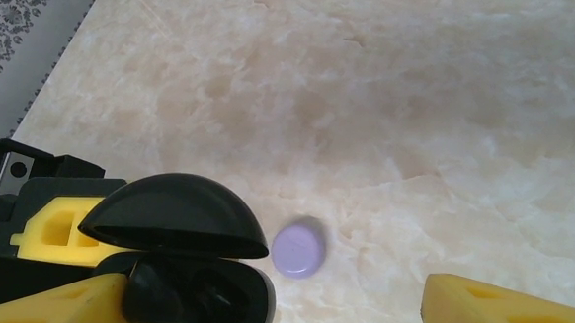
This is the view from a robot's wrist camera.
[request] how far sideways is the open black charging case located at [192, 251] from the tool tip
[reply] That's 0.022 m to the left.
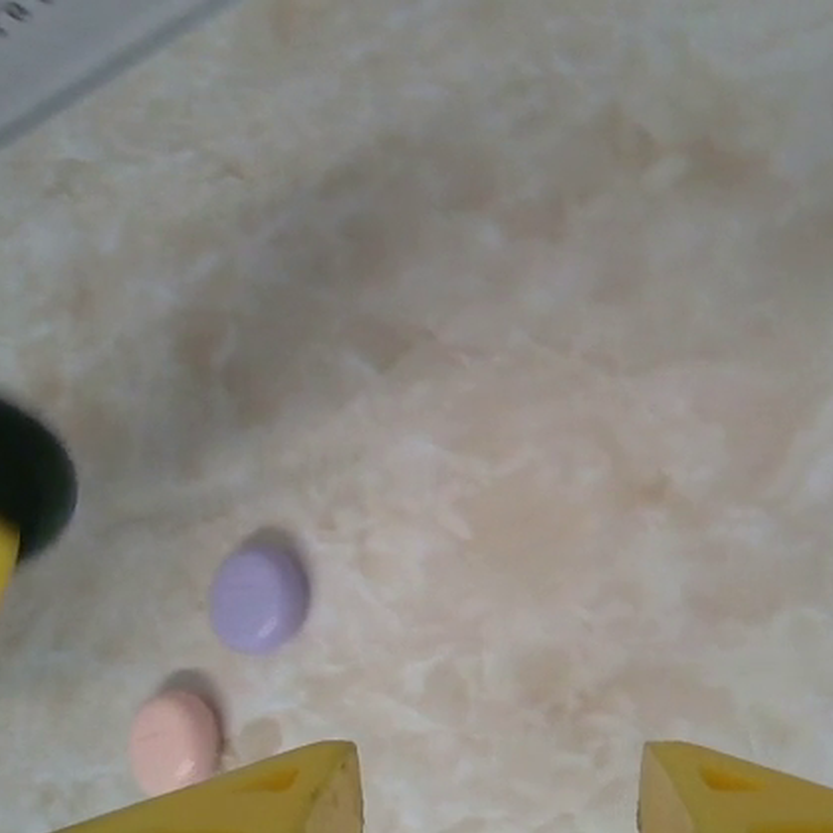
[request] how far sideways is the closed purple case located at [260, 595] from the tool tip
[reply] That's 0.104 m to the left.
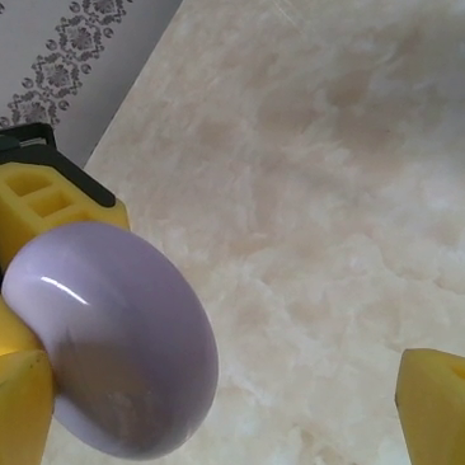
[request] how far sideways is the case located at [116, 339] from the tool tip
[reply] That's 0.019 m to the left.
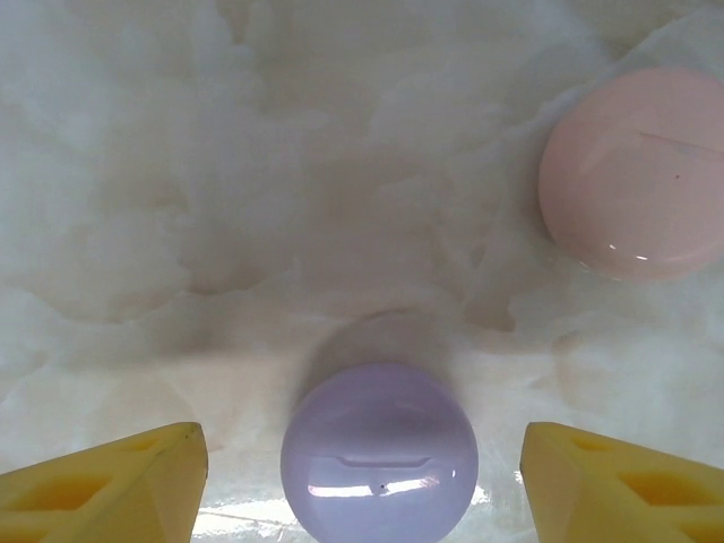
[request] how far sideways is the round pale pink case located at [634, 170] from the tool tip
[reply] That's 0.060 m to the right.
